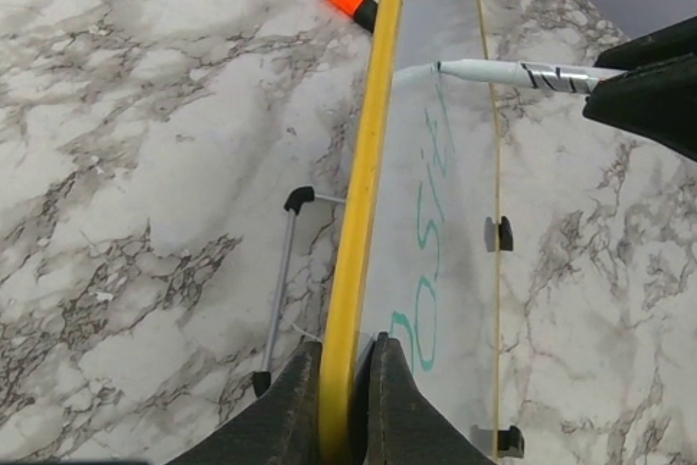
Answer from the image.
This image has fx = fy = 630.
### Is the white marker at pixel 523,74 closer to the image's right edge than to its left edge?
yes

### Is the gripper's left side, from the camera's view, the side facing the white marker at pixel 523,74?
no

